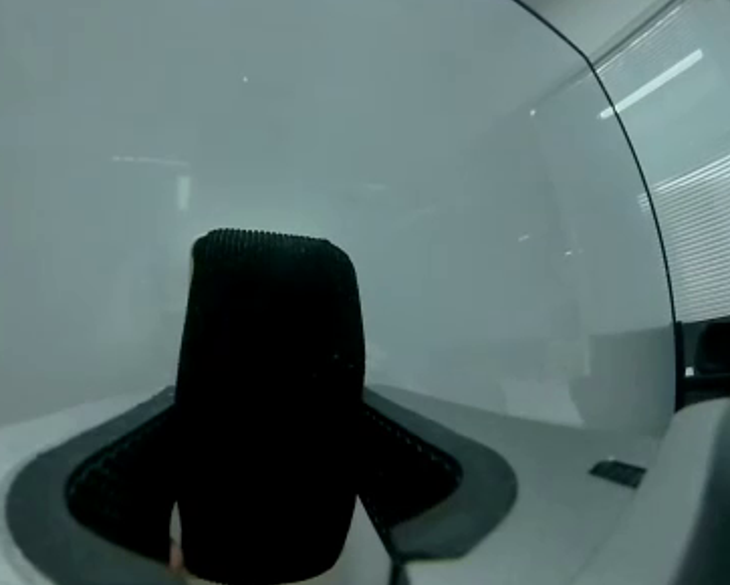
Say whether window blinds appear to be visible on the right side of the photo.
Yes, at the right edge.
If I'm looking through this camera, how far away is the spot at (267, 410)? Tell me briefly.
Estimated at 3.8 inches.
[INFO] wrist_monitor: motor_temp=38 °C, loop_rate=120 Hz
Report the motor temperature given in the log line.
The motor temperature is 38 °C.
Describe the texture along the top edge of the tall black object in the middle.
It has a row of fine parallel ridges.
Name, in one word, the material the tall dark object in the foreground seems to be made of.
Plastic
